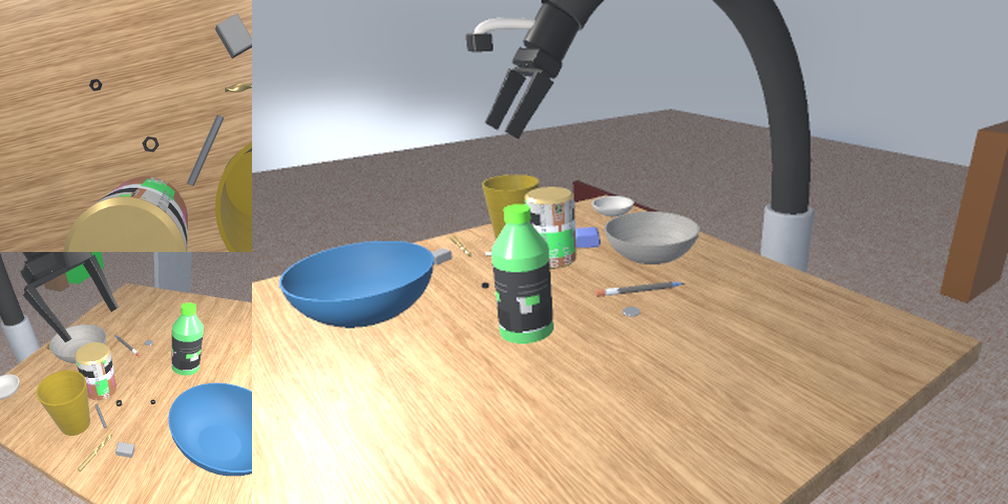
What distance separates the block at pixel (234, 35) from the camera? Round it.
~28 centimetres

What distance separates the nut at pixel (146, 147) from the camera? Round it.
~30 centimetres

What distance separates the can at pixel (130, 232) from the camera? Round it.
~20 centimetres

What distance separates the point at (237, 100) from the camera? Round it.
~30 centimetres

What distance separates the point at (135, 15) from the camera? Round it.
~32 centimetres

